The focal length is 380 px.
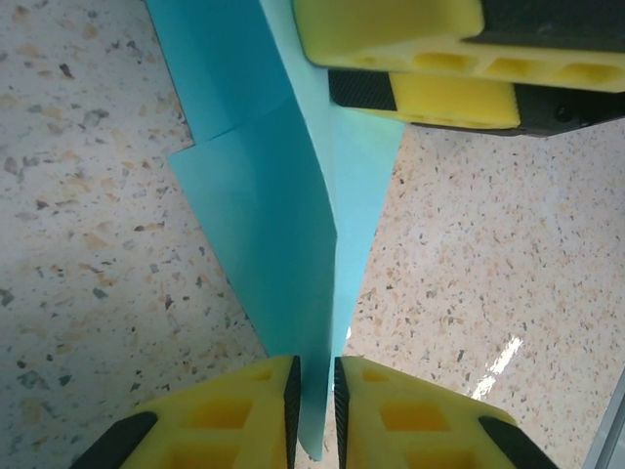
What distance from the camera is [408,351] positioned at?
0.135 meters

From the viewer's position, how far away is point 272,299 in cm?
10.3

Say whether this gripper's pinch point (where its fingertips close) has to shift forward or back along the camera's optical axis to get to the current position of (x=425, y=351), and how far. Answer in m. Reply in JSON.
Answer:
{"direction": "forward", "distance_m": 0.046}

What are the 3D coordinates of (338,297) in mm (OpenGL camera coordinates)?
(8, -20, -121)

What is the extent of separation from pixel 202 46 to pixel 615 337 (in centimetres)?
26.9

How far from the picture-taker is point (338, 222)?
4.93 inches

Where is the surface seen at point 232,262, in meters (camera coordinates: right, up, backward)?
(-0.022, -0.008, -0.103)

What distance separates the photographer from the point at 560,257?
20.3 cm

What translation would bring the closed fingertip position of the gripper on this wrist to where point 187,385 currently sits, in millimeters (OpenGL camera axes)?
(-32, -3, -1)

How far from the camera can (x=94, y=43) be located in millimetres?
93

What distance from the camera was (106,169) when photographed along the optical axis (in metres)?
0.091

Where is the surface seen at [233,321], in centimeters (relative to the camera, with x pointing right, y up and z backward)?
(-2.1, -2.4, -10.3)

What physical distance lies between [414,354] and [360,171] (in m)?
0.068

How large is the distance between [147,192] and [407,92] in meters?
0.086

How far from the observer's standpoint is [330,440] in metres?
0.113

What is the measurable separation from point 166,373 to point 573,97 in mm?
143

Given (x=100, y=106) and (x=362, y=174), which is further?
(x=362, y=174)

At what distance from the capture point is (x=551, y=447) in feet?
0.572

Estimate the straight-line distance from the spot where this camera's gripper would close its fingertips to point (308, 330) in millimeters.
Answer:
11

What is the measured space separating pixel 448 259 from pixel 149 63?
125 mm

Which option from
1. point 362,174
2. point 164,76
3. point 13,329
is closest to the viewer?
point 13,329

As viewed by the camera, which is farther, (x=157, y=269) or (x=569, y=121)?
(x=569, y=121)

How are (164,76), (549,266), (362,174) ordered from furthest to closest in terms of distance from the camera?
(549,266), (362,174), (164,76)

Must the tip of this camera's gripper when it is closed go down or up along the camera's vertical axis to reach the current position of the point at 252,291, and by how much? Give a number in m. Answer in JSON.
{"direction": "up", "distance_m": 0.019}

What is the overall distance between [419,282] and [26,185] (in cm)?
12.2

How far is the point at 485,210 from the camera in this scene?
0.172m
